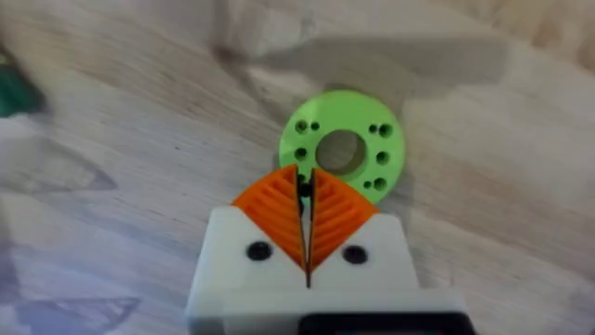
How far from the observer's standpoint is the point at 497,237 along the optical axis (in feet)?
0.907

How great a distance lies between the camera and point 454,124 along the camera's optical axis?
25.7 centimetres

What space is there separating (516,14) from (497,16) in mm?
13

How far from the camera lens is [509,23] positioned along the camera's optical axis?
240 mm

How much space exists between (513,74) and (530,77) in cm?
1.3

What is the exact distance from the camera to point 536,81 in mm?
249

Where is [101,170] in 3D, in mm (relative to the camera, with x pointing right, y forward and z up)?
(-158, 268, -6)

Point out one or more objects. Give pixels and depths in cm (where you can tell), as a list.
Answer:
- screw [304,189]
- green disc [341,148]: 26.0 cm

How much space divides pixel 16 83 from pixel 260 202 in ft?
0.686

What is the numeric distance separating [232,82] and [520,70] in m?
0.210

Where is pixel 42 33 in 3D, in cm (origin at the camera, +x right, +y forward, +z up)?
(-18.7, 24.5, 9.4)

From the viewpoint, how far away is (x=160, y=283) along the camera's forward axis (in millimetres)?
290

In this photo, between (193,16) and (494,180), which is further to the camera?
(494,180)

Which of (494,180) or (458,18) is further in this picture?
(494,180)

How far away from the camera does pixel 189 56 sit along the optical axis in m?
0.247

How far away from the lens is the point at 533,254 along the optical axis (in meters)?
0.279

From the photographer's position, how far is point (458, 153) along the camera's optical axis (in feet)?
0.859
